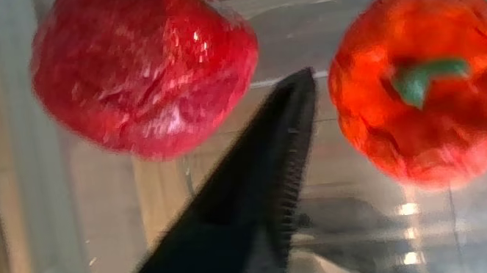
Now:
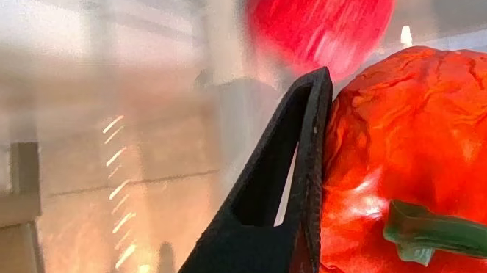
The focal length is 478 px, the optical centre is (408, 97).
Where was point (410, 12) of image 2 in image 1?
[318, 21]
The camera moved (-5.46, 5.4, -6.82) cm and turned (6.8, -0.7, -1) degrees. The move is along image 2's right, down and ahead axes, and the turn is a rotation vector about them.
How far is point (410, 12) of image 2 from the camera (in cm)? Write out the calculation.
In image 1: (318, 21)
Lens distortion: small
Without the rotation = (318, 21) rotated by (-6.8, 0.7, 1) degrees = (326, 77)
Parallax in x = 326 - 410 = -84 px
Pixels from centre = 326 - 408 = -82 px
Depth = (focal length * move right - pixels from centre * move ahead) / parallax = (478 * (-5.46) - (-82) * (-6.82)) / (-84) = (-2609.88 - 559.24) / (-84) = -3169.12 / (-84) = 37.7 cm
